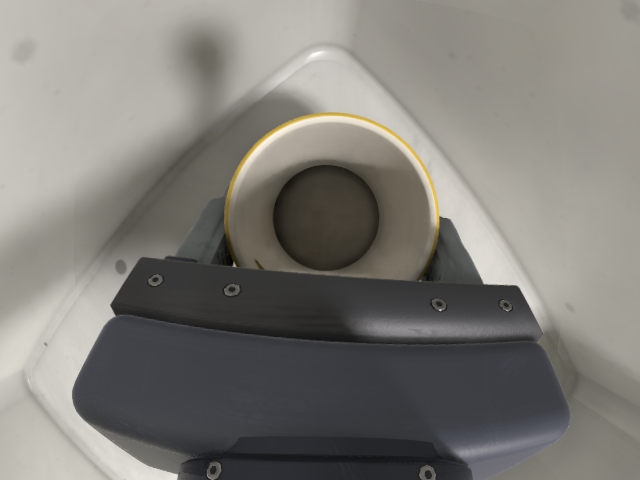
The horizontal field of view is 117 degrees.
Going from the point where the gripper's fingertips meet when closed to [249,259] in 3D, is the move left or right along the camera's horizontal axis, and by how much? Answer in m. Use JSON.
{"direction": "left", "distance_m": 0.033}

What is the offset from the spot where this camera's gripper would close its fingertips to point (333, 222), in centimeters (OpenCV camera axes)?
(0.3, 1.2, 3.7)

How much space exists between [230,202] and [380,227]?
109mm

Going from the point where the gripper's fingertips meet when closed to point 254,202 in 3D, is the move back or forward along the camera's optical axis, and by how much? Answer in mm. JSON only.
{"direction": "back", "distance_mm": 22}

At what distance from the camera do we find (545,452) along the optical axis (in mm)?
213

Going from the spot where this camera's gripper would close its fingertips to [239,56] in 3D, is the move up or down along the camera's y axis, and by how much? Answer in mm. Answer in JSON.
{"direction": "up", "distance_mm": 91}

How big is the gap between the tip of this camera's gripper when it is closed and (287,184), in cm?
4.6

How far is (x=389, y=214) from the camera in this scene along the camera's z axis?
0.565 ft

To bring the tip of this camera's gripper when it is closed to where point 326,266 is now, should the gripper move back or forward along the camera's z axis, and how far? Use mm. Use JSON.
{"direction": "forward", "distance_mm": 40}

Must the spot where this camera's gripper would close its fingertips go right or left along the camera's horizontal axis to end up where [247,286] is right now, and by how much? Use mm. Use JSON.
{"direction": "left", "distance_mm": 23}

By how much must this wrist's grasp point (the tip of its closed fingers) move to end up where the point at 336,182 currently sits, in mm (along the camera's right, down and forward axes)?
(5, -13, 36)

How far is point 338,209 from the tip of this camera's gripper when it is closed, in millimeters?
38

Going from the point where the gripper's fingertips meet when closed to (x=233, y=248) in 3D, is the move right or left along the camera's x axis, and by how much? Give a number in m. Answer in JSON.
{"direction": "left", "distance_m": 0.037}

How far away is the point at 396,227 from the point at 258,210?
70 mm

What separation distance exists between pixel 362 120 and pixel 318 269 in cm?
11.4

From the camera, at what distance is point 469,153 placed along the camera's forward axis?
192mm

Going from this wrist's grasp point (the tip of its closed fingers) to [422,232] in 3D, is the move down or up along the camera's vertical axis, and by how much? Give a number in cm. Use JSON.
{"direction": "down", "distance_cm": 2.0}

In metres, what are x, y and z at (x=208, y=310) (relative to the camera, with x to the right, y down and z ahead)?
(-0.025, 0.016, 0.066)

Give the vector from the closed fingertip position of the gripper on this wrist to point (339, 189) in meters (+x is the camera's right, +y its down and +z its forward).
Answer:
(0.007, -0.009, 0.036)

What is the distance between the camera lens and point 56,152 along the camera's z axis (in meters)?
0.11
